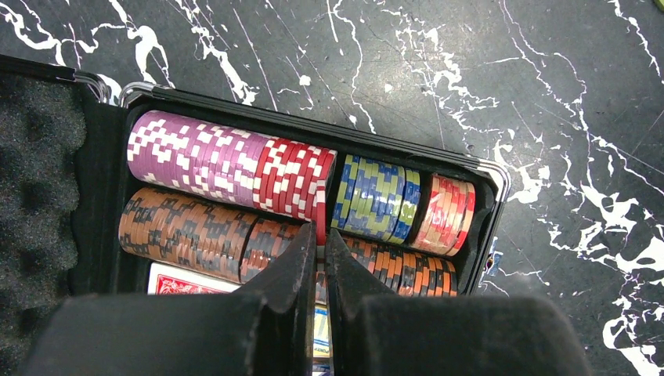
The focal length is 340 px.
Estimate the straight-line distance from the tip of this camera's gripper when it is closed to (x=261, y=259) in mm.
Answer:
42

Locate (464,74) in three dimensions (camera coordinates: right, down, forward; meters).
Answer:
(0.078, -0.066, 0.190)

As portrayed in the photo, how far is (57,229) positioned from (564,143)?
28.2 cm

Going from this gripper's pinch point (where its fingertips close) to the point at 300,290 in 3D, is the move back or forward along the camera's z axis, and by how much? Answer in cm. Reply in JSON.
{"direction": "back", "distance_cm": 7.0}

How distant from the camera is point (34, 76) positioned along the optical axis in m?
0.145

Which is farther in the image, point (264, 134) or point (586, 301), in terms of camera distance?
point (586, 301)

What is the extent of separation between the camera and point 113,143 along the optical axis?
17.6 centimetres

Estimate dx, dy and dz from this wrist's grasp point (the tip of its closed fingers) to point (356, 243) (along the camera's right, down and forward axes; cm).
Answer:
(1.9, 1.0, 3.0)

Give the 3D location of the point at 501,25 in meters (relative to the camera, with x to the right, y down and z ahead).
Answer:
(0.096, -0.091, 0.183)

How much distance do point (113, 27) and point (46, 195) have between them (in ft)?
0.359

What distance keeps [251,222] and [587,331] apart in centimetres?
21.9

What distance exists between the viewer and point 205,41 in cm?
20.1

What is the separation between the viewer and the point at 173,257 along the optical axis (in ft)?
0.586

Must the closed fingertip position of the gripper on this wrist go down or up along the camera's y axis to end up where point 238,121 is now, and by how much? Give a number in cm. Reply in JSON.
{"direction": "up", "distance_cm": 5.4}

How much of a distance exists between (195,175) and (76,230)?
0.265ft

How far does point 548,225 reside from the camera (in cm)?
20.1

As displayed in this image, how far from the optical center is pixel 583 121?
7.39 inches

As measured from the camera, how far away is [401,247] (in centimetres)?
18.3

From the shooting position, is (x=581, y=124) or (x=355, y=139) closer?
(x=355, y=139)

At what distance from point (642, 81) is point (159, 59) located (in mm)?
275

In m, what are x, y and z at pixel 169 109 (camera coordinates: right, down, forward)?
(-0.084, -0.044, 0.181)

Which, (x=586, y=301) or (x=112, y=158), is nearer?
(x=112, y=158)

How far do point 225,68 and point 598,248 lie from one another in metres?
0.249

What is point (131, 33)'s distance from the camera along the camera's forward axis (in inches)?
8.04

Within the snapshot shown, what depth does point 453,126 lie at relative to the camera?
0.196 m
